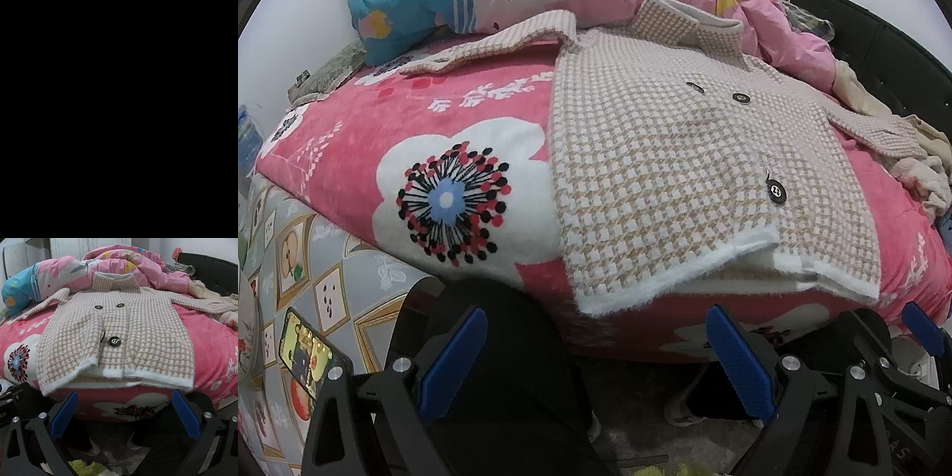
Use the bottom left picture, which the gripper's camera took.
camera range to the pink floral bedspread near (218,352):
230 millimeters
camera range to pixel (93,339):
233 millimeters
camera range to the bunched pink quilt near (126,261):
480 millimeters
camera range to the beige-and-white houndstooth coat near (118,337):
263 millimeters
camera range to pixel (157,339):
252 millimeters
